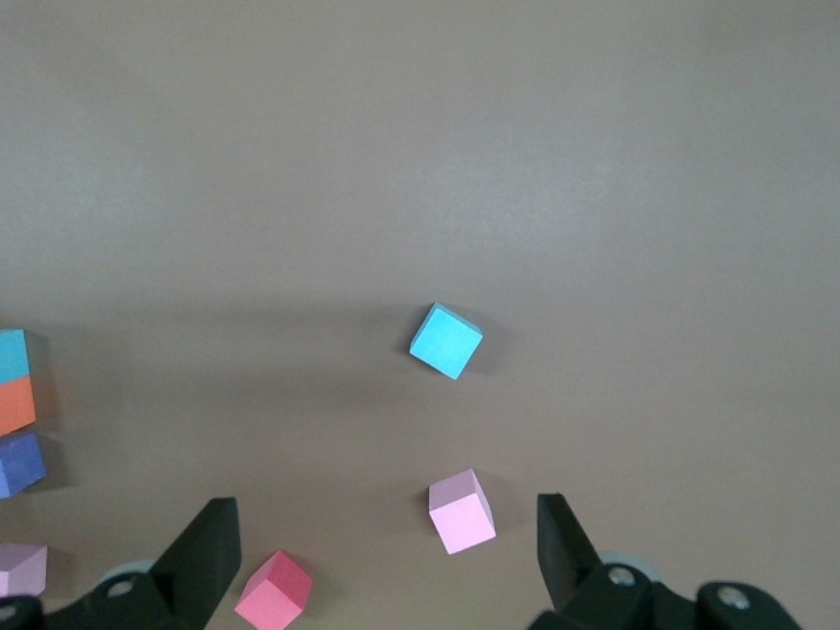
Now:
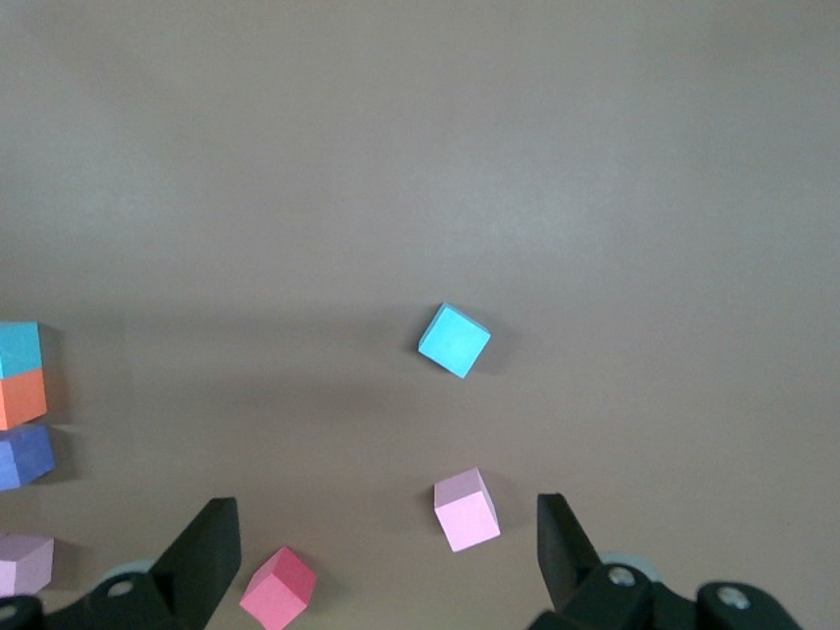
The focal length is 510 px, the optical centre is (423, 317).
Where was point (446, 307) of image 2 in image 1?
[438, 308]
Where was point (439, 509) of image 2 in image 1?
[433, 512]
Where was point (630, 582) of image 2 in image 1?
on the gripper
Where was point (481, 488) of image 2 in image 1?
[476, 490]
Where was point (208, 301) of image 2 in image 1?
[196, 305]
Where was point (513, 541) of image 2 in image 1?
[510, 542]
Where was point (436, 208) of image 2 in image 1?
[426, 206]
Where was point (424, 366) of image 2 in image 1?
[416, 368]
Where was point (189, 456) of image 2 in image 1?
[181, 461]
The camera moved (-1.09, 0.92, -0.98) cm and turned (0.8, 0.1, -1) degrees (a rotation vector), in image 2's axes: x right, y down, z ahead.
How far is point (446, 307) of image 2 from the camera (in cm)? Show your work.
Match in image 1: (438, 308)
Lens distortion: small
Corrected for the turn = (438, 308) rotated by (-0.8, -0.1, 1) degrees = (437, 315)
Parallax in x = 437 - 446 = -9 px, too small to triangulate
Estimated depth ~ 56.5 cm
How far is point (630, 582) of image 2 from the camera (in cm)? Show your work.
Match in image 1: it moves with the camera, so can't triangulate
Estimated depth ~ 10.1 cm
